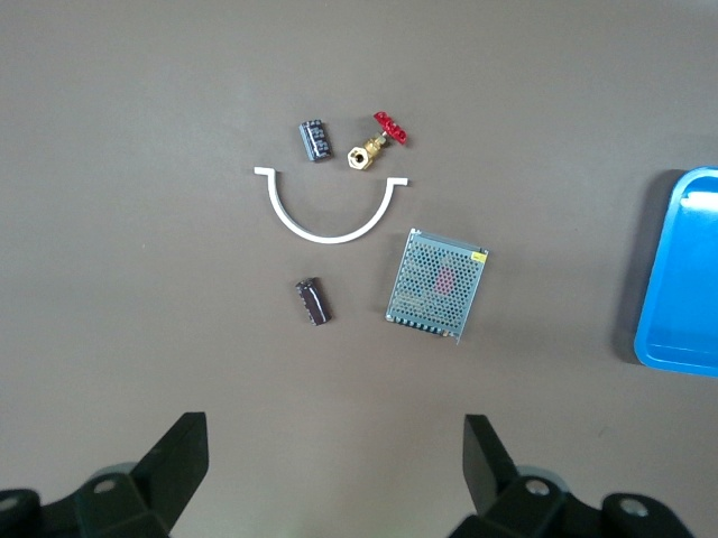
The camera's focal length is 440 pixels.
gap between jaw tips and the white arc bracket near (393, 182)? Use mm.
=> 432
